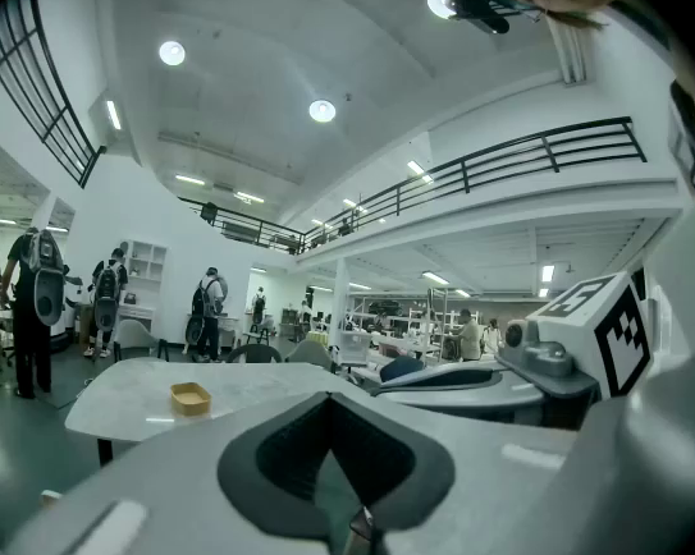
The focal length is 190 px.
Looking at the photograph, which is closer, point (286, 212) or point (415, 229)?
point (415, 229)

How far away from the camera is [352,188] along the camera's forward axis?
21.067 feet

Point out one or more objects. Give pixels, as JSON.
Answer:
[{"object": "black balcony railing", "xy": [529, 152]}]

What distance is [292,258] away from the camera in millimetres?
6024

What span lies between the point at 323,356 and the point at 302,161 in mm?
5974

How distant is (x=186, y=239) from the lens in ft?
9.573

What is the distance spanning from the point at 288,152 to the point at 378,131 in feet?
9.625

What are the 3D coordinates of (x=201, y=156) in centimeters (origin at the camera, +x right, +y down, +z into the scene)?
(-467.7, -418.7, 490.8)

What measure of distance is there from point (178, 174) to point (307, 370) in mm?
8536

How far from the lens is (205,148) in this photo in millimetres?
4587

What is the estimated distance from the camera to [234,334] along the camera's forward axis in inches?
128.04

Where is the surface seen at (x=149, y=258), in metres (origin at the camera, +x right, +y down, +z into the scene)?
(-3.412, -0.425, 2.390)

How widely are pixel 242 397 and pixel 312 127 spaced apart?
5.844m

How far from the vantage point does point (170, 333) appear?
252.5 cm

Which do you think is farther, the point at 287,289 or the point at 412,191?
the point at 287,289

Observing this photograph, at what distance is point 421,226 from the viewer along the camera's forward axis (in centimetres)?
269.9

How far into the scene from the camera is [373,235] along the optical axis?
11.275 ft

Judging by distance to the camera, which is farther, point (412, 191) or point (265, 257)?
point (265, 257)
